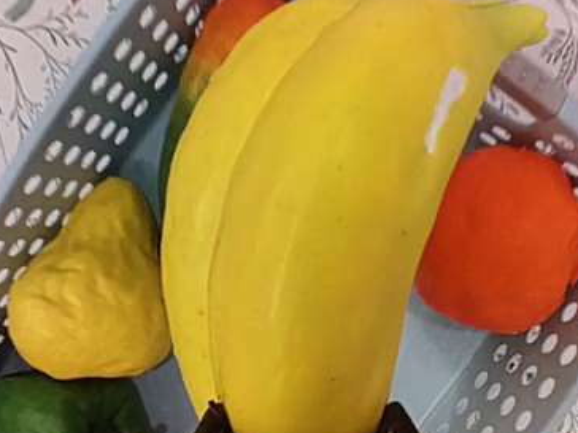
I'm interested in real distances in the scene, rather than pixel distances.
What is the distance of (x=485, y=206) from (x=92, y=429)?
173mm

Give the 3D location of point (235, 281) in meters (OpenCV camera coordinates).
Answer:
(-0.008, 0.010, 0.079)

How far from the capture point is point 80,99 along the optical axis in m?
0.18

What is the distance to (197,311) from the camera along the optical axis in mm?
104

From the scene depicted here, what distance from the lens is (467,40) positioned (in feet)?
0.28

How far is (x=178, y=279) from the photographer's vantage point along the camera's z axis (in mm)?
108

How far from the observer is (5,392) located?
190 millimetres

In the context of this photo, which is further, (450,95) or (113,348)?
(113,348)

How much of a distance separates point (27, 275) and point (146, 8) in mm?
110

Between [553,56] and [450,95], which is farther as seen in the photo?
[553,56]

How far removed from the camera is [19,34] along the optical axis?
0.25 m

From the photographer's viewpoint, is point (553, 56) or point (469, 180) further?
point (553, 56)

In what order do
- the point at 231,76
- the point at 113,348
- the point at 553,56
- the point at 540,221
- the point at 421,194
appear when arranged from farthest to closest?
the point at 553,56 > the point at 113,348 > the point at 540,221 > the point at 231,76 > the point at 421,194

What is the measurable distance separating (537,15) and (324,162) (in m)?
0.07

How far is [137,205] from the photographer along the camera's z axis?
0.715 feet

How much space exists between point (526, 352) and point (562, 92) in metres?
0.11

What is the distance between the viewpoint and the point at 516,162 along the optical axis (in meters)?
0.18

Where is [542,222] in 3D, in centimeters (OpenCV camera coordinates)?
(8.6, 0.4, 17.2)

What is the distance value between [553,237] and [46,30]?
254mm

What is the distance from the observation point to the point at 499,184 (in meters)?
0.18

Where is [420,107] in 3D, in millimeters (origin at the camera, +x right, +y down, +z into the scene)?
(19, -16, 77)

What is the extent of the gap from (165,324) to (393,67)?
0.510ft

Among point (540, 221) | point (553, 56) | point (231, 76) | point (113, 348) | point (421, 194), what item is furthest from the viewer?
point (553, 56)
